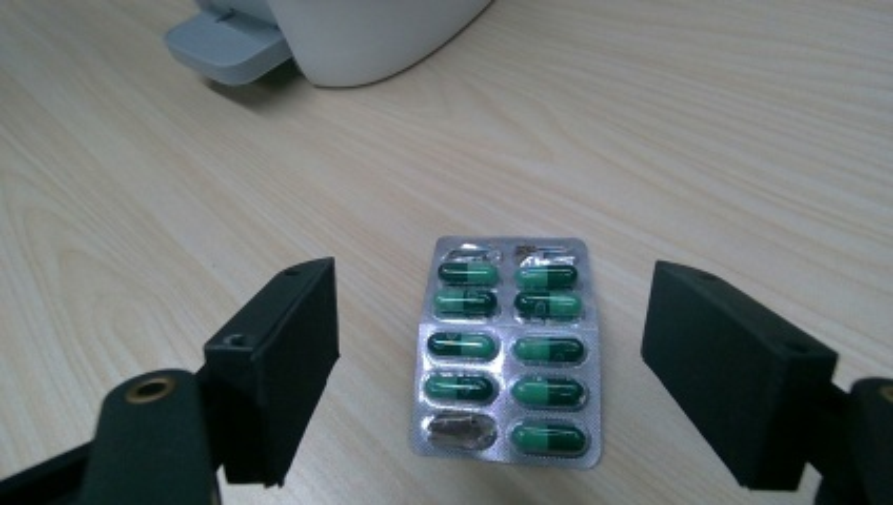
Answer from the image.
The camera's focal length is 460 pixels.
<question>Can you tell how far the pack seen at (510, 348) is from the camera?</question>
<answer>139 millimeters</answer>
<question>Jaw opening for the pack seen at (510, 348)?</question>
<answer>55 millimeters</answer>
